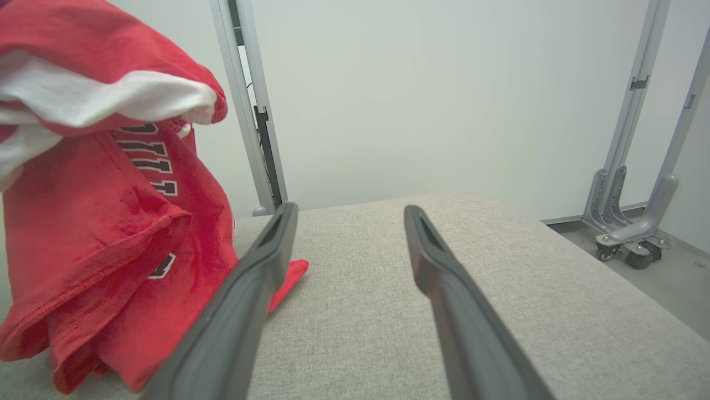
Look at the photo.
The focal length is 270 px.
1. How much extra distance from the camera does the point at x=388, y=178 have compared with the point at x=67, y=234? Use a full sentence.
The camera's distance to the point at x=388, y=178 is greater than its distance to the point at x=67, y=234 by 58.9 cm.
2. Determine whether the point at x=273, y=242 or the point at x=494, y=53 is closer to the camera. Use a full sentence.
Of the two, the point at x=273, y=242 and the point at x=494, y=53, the one nearest the camera is the point at x=273, y=242.
3. Between the point at x=551, y=152 and the point at x=67, y=234, how far is it? Use a full sentence.
As the crow flies, the point at x=67, y=234 to the point at x=551, y=152 is 97.0 cm.
4. The point at x=272, y=281 vs the point at x=68, y=236, which is nearer the lens? Use a full sentence.
Looking at the point at x=272, y=281 and the point at x=68, y=236, what sits nearer the lens is the point at x=272, y=281.
5. How far is the point at x=388, y=178 to the point at x=272, y=281? Use a full sentence.
The Euclidean distance from the point at x=388, y=178 to the point at x=272, y=281 measures 68.4 cm.
6. What distance separates the point at x=68, y=236 from the point at x=273, y=242? Use a full sentence.
From the point at x=68, y=236 to the point at x=273, y=242 it is 16.9 cm.
